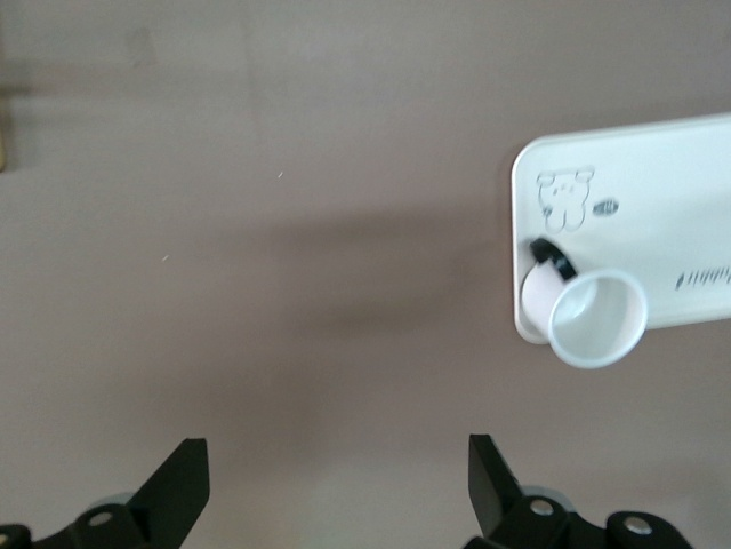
1. How far is the fingertip position from the cup?
41.2 cm
